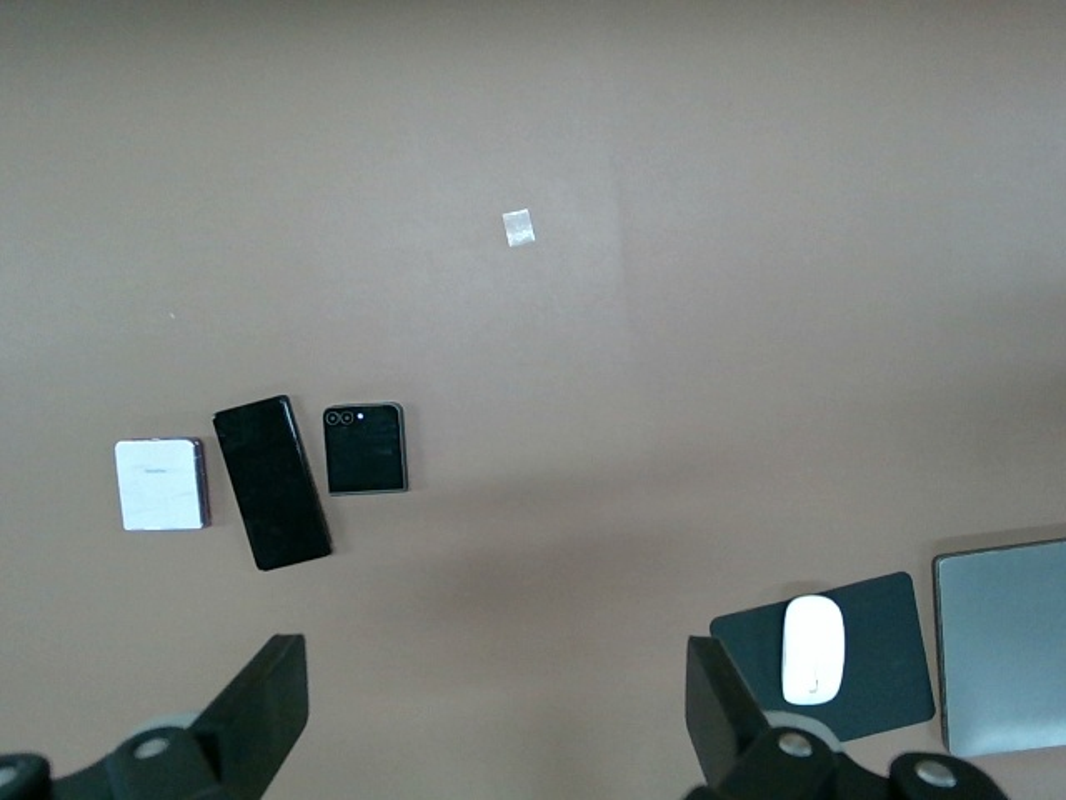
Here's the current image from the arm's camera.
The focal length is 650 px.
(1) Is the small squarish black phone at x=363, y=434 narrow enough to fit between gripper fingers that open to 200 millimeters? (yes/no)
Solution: Yes
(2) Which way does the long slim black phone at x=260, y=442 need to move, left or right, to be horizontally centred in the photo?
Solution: Right
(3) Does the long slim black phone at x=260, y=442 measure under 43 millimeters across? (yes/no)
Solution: No
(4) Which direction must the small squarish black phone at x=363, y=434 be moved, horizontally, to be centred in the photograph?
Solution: Right
